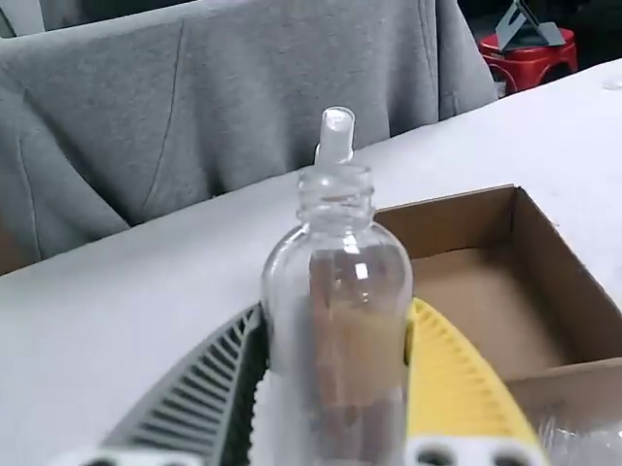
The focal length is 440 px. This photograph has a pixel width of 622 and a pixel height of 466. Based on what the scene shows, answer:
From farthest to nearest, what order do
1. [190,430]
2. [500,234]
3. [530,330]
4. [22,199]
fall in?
[22,199]
[500,234]
[530,330]
[190,430]

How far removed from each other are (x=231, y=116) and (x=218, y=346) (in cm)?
35.0

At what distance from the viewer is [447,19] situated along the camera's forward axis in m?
0.455

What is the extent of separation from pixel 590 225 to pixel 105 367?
392 millimetres

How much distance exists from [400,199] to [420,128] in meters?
0.150

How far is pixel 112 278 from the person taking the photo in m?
0.402

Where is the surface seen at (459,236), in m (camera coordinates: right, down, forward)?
(0.113, 0.001, 0.337)

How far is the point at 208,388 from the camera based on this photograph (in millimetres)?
90

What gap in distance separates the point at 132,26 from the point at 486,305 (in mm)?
354

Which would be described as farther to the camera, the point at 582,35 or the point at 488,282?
the point at 582,35

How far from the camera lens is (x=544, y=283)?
293 millimetres

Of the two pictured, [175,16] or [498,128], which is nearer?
[175,16]

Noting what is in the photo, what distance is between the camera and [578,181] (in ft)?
1.321

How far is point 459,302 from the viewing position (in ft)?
1.019

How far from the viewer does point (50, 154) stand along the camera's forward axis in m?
0.402

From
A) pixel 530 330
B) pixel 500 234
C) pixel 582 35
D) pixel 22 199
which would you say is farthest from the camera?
pixel 582 35

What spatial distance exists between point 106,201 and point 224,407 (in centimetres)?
41.0

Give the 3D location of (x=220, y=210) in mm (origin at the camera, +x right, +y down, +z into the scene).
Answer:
(-96, -26, 462)

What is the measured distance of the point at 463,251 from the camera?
347 mm

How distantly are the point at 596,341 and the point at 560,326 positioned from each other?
0.035 m

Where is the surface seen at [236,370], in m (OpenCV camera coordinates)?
(-0.016, 0.030, 0.097)

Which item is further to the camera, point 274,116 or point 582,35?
point 582,35

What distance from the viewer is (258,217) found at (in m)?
0.442
